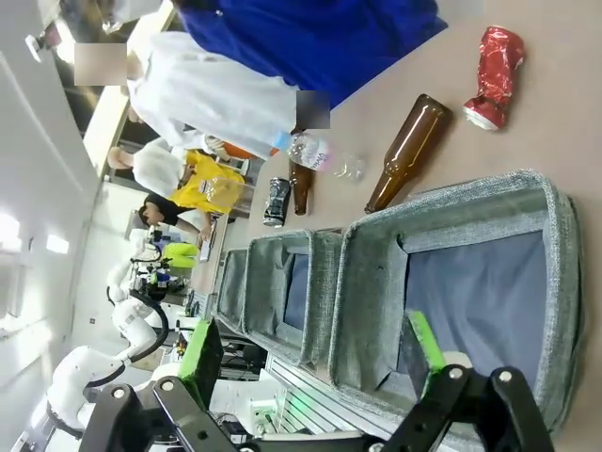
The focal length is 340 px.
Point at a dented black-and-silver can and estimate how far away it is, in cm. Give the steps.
Position in the image: (277, 201)
Edge pixels: (273, 226), (282, 179)
Size in pixels = √((282 - 273)² + (226 - 179)²) = 48 px
True size ≈ 12.8 cm
Distance = focal length · true size / size in pixels = 340 · 12.8 / 48 = 90.7 cm
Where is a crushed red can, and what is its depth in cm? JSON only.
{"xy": [493, 61], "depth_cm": 31.5}
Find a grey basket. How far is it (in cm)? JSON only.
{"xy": [556, 244], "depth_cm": 18.8}
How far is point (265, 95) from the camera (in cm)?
119.5
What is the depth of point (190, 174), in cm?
255.8
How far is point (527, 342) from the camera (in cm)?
25.4
